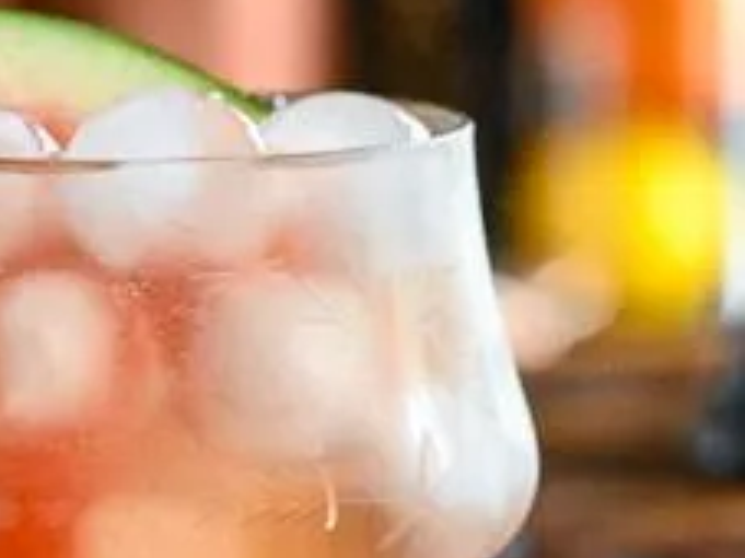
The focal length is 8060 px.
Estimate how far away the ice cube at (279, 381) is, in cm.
97.7
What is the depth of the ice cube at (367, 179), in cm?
98.5
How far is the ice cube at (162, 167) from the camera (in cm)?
97.7
